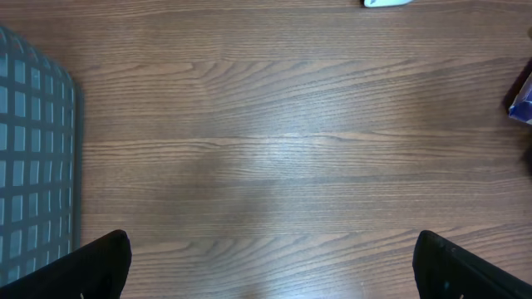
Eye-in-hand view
Is the gripper going to be short of the grey gridded basket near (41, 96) even after moving 20 centimeters in the direction it points? Answer yes or no.
yes

The gripper needs to line up with the grey gridded basket; what side-to-side move does that take? Measure in cm. Tell me briefly.
Around 27.6 centimeters to the left.

